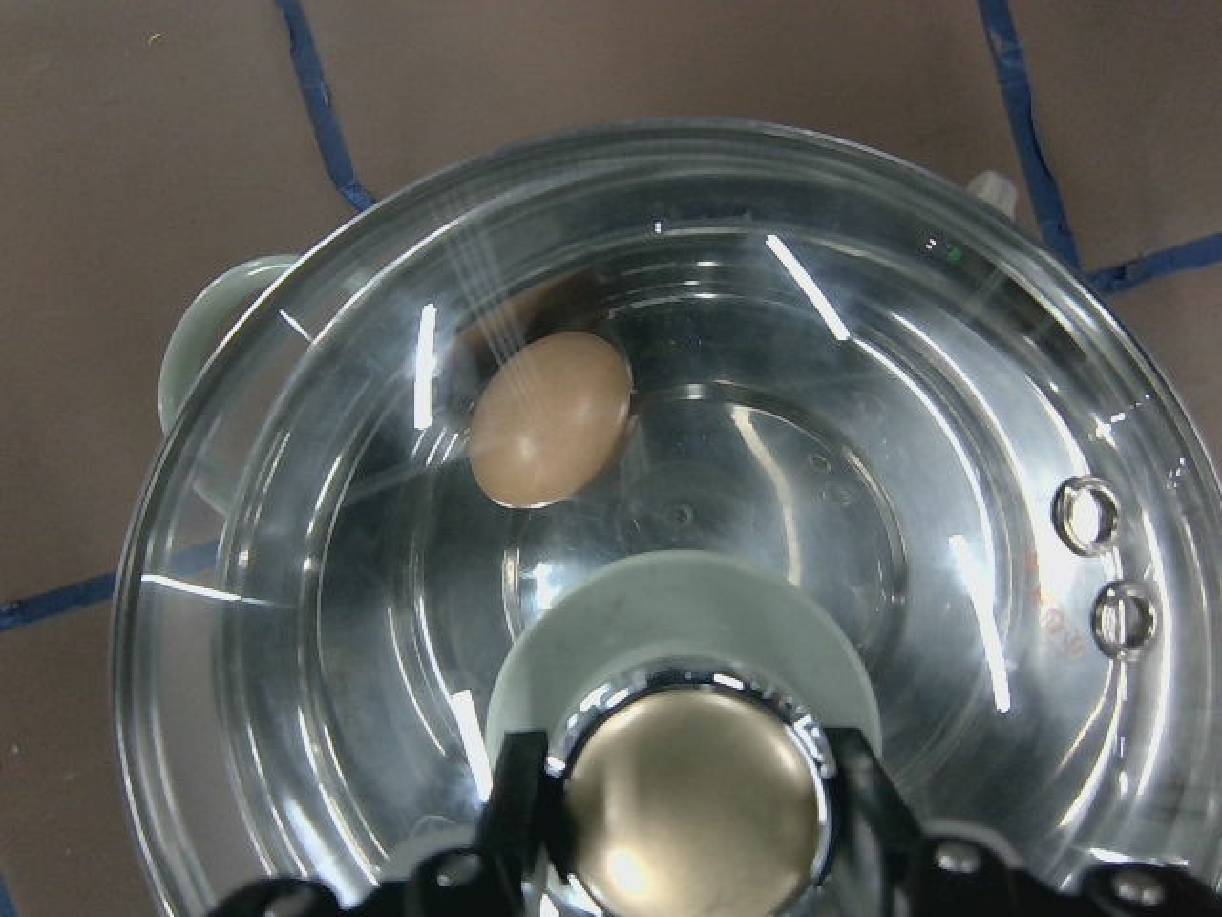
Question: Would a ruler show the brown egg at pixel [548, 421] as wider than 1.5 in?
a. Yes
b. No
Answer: a. Yes

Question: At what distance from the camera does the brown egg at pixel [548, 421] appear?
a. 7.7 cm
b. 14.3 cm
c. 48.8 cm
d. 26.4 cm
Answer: d. 26.4 cm

